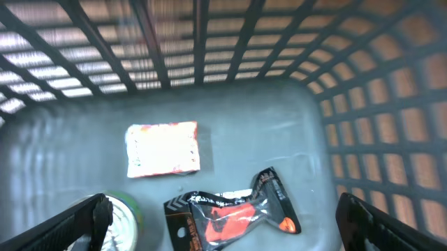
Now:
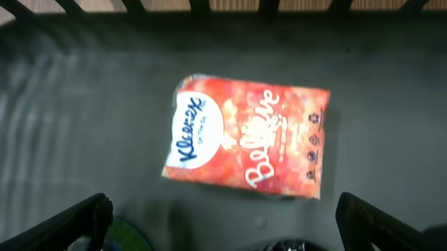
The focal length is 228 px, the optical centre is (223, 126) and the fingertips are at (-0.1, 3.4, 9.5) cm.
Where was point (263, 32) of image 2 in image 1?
[166, 95]
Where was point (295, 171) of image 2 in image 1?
[186, 160]
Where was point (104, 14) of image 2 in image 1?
[79, 97]
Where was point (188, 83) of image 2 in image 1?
[131, 130]
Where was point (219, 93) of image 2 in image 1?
[147, 133]
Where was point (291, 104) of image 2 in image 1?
[179, 132]
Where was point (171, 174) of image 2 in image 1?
[132, 175]
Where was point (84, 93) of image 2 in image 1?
[71, 139]
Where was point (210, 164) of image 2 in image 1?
[149, 166]
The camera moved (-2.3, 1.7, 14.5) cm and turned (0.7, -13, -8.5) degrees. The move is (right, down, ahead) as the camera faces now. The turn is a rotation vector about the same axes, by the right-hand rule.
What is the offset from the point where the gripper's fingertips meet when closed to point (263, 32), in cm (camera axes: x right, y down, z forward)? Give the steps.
Match in image 1: (166, 95)
Lens distortion: small
Without the rotation = (166, 95) rotated by (-0.7, 13, 8.5) degrees = (224, 95)
Shift in y = 95 - 32 = 63 px
Pixels from centre = 95 - 126 = -31 px
Depth = (focal length × move down - pixels from centre × move ahead) / shift = (228 × 1.7 - (-31) × 14.5) / 63 = (387.6 - (-449.5)) / 63 = 837.1 / 63 = 13.3 cm
Right of the camera = (x - centre x) × depth / focal length = (263 - 223) × 13.3 / 228 = 2.3 cm
Down from the camera = (y - centre y) × depth / focal length = (32 - 126) × 13.3 / 228 = -5.5 cm
From the fingertips = (right, down, depth) - fingertips = (2.3, -5.5, 13.3) - (-0.1, 3.4, 9.5) = (2.4, -8.9, 3.8) cm
Between the fingers? no
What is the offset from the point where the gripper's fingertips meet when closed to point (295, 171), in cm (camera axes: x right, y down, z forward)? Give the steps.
Match in image 1: (186, 160)
Lens distortion: small
Without the rotation = (186, 160) rotated by (-0.7, 13, 8.5) degrees = (233, 160)
Shift in x = 233 - 295 = -62 px
Pixels from centre = 233 - 223 = 10 px
Depth = (focal length × move right - pixels from centre × move ahead) / shift = (228 × (-2.3) - 10 × 14.5) / (-62) = (-524.4 - 145) / (-62) = -669.4 / (-62) = 10.8 cm
Right of the camera = (x - centre x) × depth / focal length = (295 - 223) × 10.8 / 228 = 3.4 cm
Down from the camera = (y - centre y) × depth / focal length = (171 - 126) × 10.8 / 228 = 2.1 cm
From the fingertips = (right, down, depth) - fingertips = (3.4, 2.1, 10.8) - (-0.1, 3.4, 9.5) = (3.5, -1.3, 1.3) cm
Between the fingers? no
